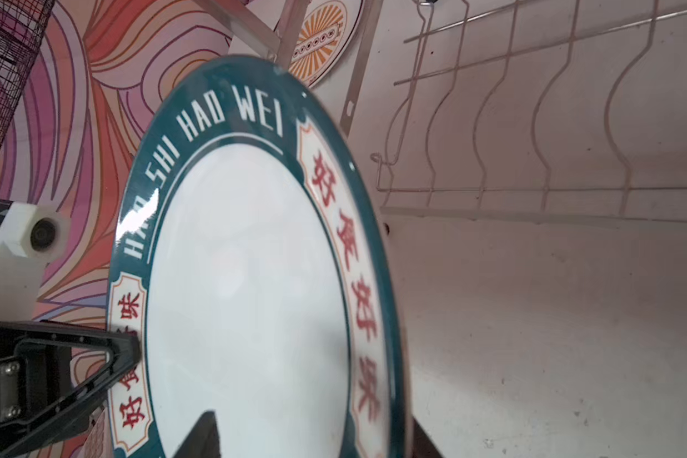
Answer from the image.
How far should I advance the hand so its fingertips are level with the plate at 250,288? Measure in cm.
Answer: 5.7 cm
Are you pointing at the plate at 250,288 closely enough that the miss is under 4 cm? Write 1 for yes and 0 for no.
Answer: 1
